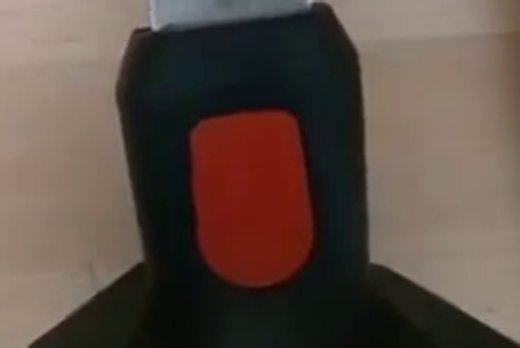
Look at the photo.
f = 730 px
Could you tell me the width of the orange button?
Answer:
Roughly 12 millimeters
How long is the orange button, measured along its longest visible side?
Answer:
Roughly 20 millimeters
